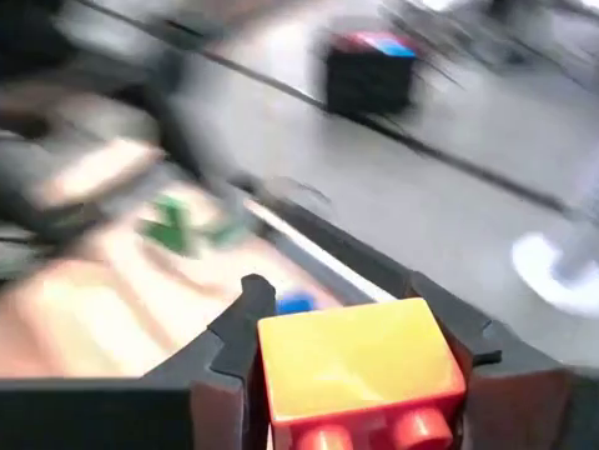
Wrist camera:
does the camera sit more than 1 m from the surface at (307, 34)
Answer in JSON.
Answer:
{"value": true}
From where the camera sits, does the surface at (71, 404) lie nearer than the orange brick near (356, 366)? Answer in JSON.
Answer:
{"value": true}
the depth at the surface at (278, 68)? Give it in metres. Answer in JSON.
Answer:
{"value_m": 2.841}
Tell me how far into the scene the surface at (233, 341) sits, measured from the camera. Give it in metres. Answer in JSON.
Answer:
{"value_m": 0.070}
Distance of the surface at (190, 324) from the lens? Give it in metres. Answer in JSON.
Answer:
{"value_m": 0.563}
